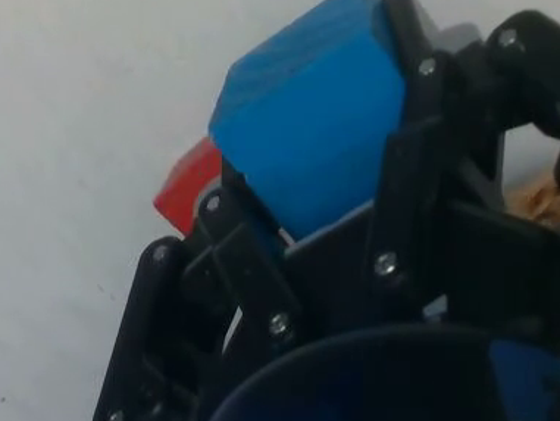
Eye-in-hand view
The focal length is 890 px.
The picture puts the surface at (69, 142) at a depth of 476 millimetres.
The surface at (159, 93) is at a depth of 458 millimetres.
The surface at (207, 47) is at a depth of 444 millimetres.
